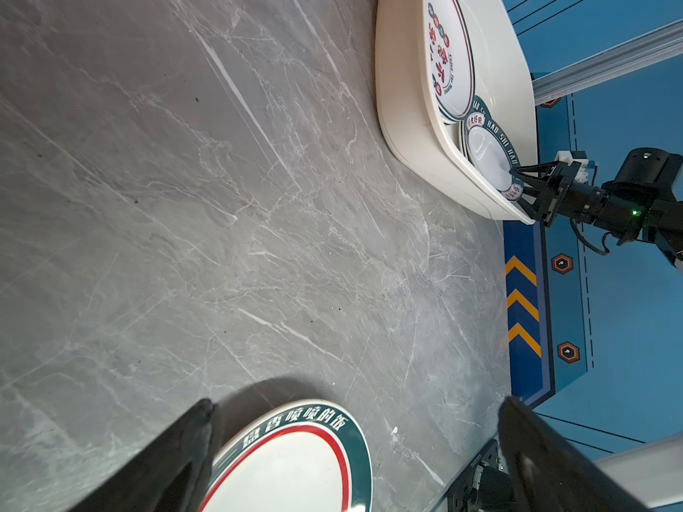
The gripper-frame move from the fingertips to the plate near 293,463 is 5 centimeters left, 17 centimeters down and 8 centimeters forward.
